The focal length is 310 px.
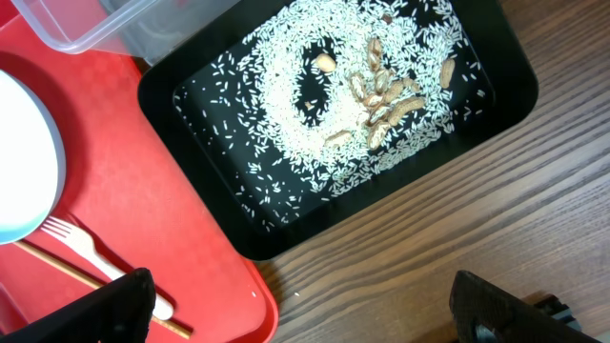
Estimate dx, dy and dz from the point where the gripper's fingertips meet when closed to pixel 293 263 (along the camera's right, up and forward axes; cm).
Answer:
(-0.9, -5.8, 21.6)

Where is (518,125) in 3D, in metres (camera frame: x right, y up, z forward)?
(0.188, 0.040, 0.265)

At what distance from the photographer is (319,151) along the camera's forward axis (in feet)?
0.931

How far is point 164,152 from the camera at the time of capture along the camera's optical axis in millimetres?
300

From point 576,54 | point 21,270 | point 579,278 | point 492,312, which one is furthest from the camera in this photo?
point 21,270

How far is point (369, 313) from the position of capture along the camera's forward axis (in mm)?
314

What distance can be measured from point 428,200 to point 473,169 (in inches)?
1.88

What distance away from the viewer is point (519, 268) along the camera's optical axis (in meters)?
0.290

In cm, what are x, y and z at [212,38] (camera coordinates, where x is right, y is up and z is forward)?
(-7.3, 10.8, 25.1)

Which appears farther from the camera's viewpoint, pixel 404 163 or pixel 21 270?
pixel 21 270

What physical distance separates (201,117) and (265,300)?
19.4 centimetres

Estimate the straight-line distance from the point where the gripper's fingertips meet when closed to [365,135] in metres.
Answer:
0.202

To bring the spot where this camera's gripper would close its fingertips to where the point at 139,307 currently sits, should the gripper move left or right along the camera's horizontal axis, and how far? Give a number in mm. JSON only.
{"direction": "left", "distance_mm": 46}

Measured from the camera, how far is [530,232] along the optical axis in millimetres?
283

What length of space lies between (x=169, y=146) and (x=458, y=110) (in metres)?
0.250

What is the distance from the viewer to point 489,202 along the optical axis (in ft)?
0.921

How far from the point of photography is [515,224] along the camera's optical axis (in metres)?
0.282

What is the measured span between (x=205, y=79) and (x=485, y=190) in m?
0.274

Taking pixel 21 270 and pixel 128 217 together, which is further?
pixel 21 270

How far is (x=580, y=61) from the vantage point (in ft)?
0.822

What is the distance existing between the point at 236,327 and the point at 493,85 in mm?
341

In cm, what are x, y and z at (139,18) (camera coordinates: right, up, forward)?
(-9.9, 9.3, 18.7)

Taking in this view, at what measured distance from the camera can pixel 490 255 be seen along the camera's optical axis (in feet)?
0.953

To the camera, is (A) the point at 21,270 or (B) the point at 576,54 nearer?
(B) the point at 576,54

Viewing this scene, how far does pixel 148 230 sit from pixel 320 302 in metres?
0.193

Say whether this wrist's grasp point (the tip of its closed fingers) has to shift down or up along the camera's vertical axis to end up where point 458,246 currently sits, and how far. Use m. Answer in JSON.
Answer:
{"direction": "down", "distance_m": 0.037}

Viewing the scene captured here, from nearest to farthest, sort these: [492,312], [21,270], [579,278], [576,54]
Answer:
[492,312], [576,54], [579,278], [21,270]
